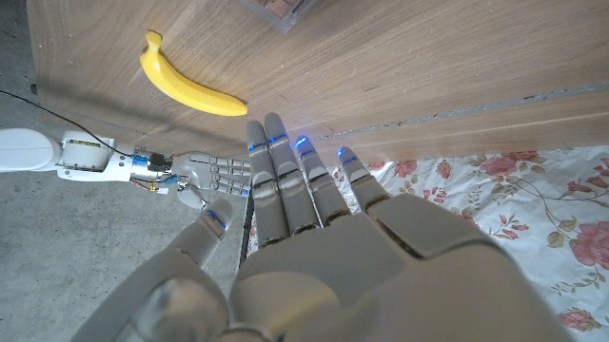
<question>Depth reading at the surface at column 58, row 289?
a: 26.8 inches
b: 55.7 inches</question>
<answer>a: 26.8 inches</answer>
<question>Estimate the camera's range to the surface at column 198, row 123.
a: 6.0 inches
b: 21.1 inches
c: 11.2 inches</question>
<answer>b: 21.1 inches</answer>
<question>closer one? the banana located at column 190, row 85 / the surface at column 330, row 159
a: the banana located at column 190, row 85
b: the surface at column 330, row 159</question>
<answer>a: the banana located at column 190, row 85</answer>
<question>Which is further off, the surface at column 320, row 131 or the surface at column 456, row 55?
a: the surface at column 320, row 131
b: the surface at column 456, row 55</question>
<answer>a: the surface at column 320, row 131</answer>
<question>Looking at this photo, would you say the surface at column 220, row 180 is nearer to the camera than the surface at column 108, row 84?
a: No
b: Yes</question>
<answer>a: No</answer>
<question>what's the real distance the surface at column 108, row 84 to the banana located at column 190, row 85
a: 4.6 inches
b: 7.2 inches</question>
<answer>b: 7.2 inches</answer>
